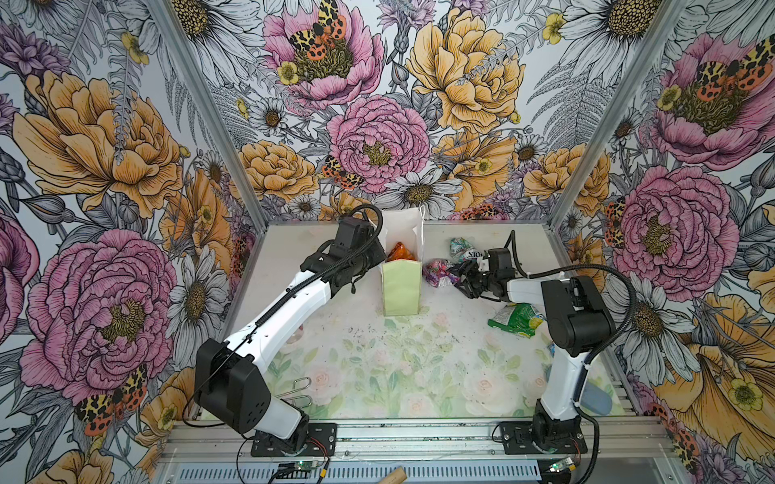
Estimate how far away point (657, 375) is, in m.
0.796
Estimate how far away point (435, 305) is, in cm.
100.5
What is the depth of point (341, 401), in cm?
81.6
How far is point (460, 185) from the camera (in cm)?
114.2
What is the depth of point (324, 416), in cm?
79.4
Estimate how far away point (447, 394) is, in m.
0.829
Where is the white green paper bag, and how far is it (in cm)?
(402, 279), 81.0 cm
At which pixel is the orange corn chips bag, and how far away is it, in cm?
(399, 251), 99.0 cm
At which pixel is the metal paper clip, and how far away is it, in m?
(286, 395), 0.826 m
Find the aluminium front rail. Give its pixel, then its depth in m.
(434, 441), 0.769 m
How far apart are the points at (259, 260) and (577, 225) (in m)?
1.184
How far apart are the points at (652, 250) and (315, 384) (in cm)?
97.3
